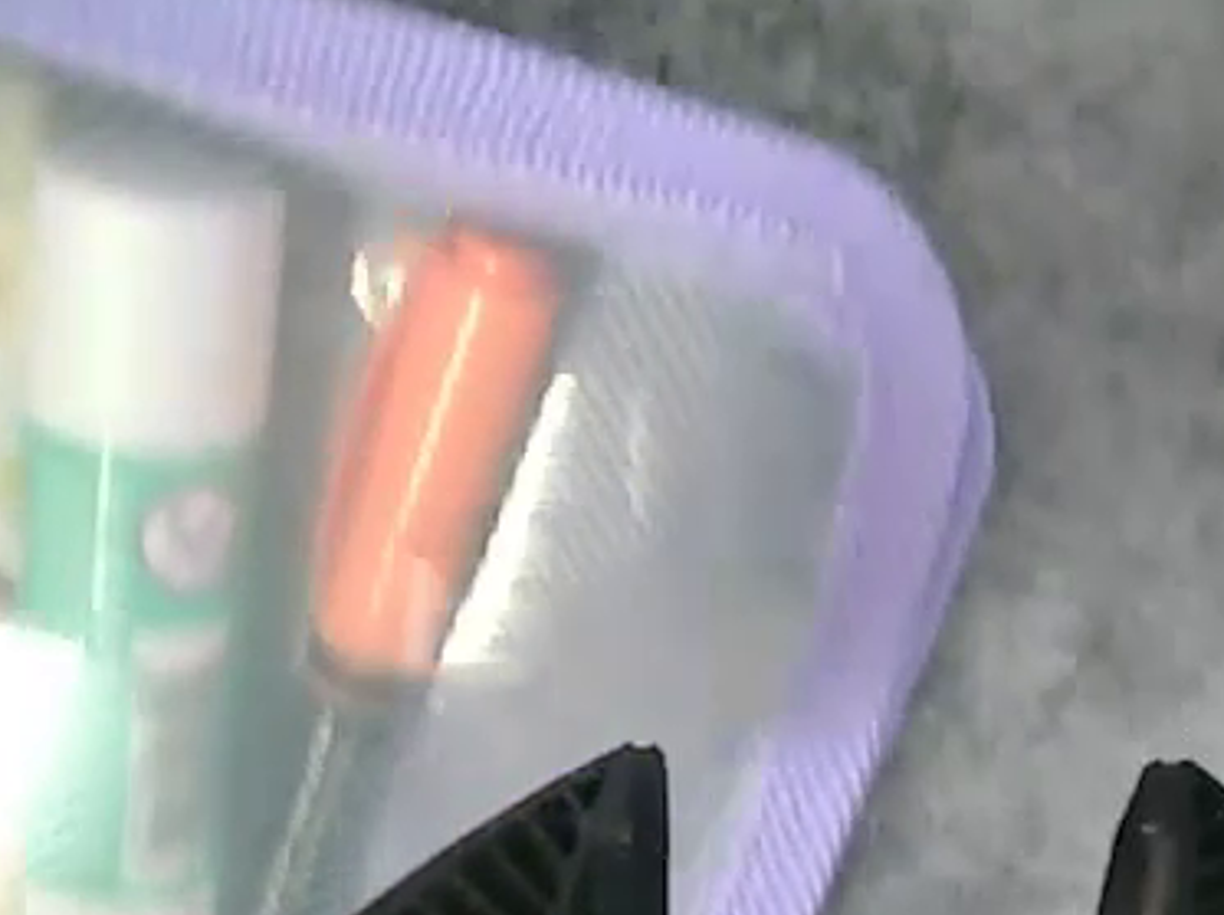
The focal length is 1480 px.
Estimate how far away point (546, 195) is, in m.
0.14
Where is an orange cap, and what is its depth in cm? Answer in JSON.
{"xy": [441, 431], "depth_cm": 14.7}
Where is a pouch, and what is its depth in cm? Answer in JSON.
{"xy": [861, 628], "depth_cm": 15.8}
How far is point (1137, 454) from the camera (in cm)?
14.9
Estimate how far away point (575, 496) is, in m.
0.15
